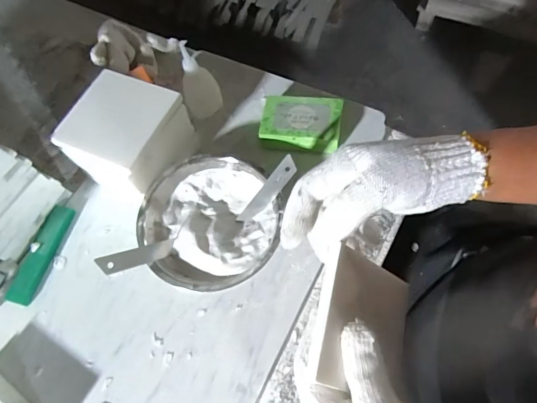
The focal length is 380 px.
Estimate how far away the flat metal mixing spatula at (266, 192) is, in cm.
38.7
